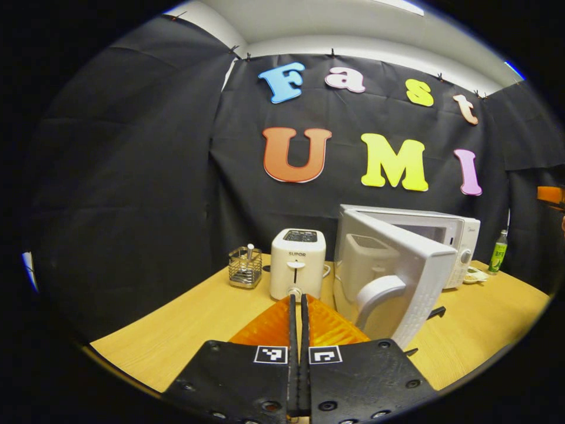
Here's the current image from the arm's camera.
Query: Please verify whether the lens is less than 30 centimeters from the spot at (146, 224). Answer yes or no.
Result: no
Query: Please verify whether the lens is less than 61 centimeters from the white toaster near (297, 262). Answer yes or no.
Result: yes
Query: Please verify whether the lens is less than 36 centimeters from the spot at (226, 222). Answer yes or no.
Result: no
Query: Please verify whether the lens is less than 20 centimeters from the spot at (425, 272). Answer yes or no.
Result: yes
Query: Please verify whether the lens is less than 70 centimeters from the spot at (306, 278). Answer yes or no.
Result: yes
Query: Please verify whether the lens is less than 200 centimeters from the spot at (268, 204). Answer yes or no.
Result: yes
